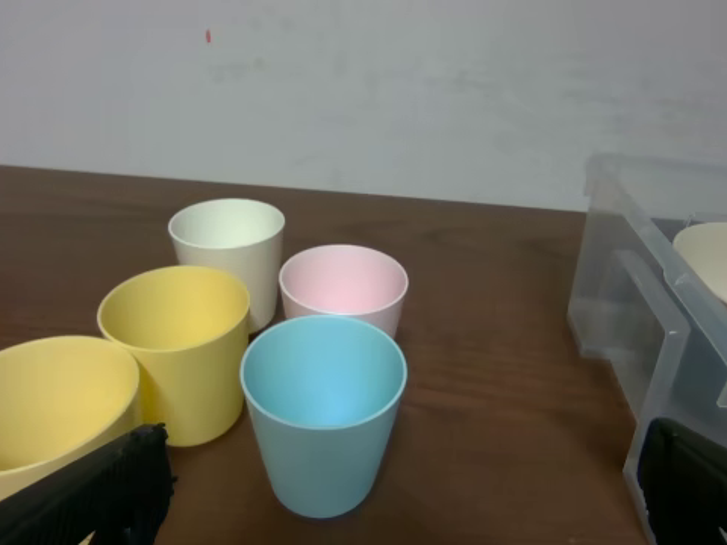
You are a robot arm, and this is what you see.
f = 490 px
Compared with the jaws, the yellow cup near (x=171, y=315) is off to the left.
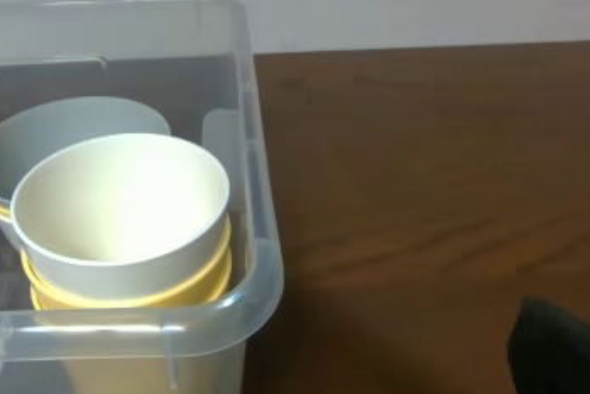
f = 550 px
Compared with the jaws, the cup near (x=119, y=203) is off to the left.
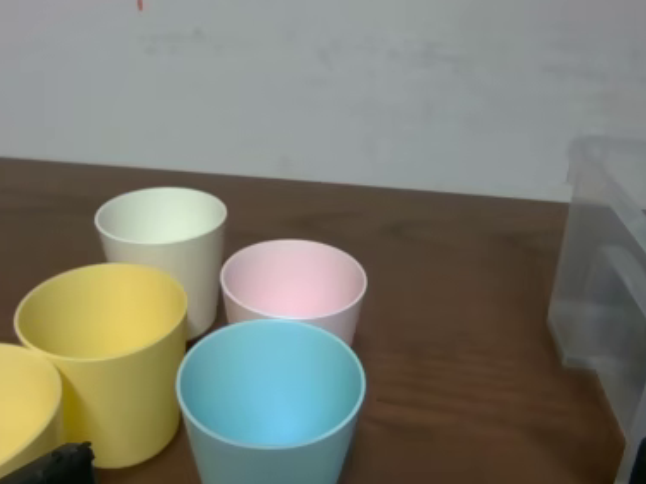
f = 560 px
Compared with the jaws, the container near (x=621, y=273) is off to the right.
